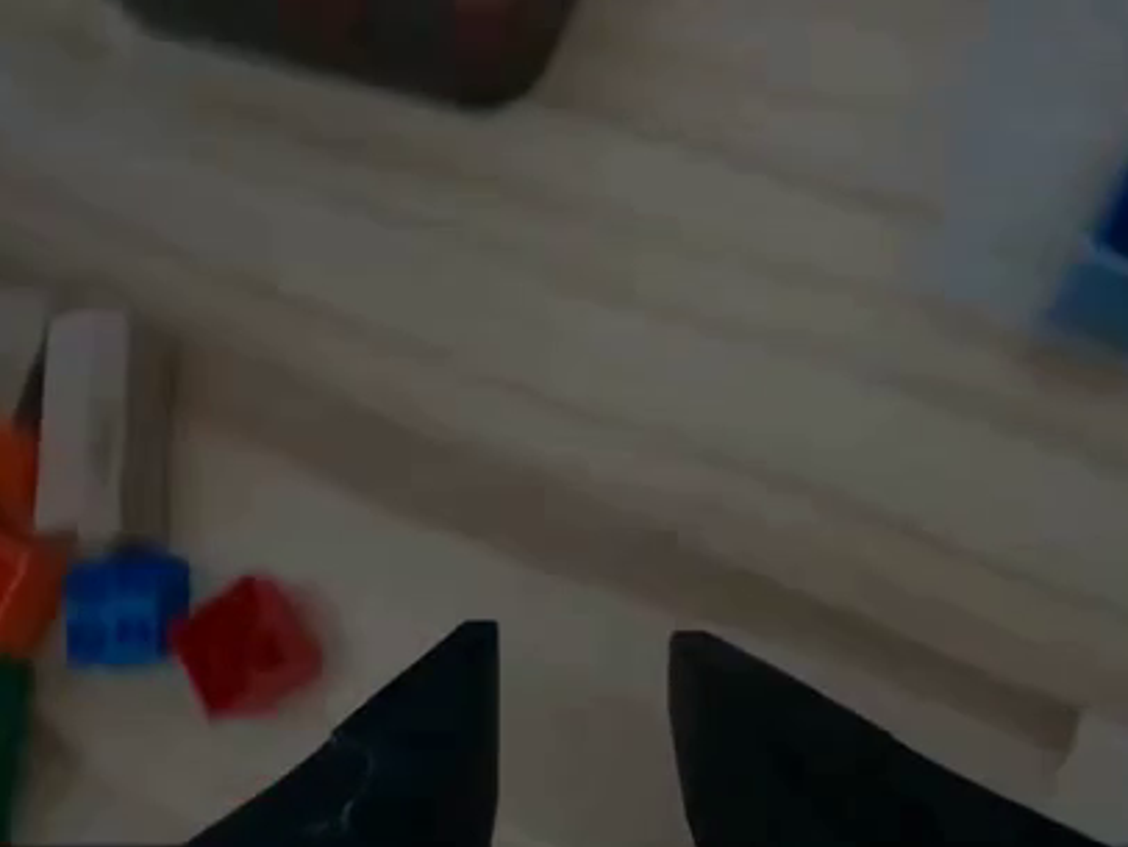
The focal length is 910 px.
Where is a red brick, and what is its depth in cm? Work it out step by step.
Location: (254, 642)
Endpoints: (216, 595), (280, 702)
Apparent span = √((280 - 216)² + (702 - 595)²) = 125 px
Real span ≈ 3.6 cm
Distance = focal length × real span / apparent span = 910 × 3.6 / 125 = 26.2 cm
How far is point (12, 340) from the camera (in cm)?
31.0
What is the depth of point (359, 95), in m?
0.32
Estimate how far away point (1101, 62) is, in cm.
26.5
